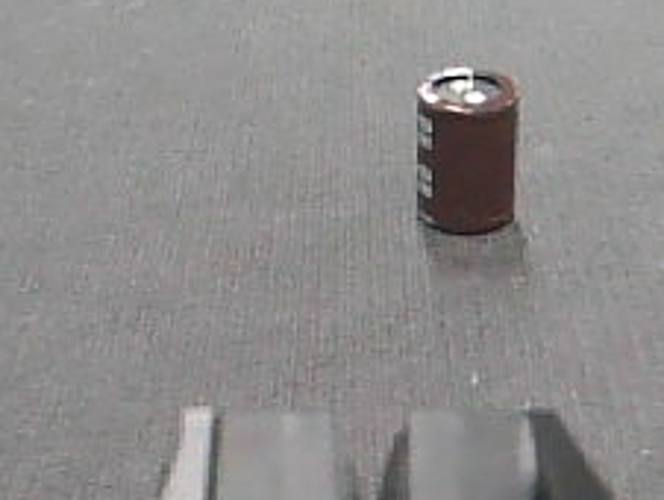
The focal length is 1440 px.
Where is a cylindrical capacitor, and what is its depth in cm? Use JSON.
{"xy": [468, 151], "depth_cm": 42.4}
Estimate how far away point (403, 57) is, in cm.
54.6
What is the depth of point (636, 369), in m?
0.375
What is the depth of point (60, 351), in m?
0.378
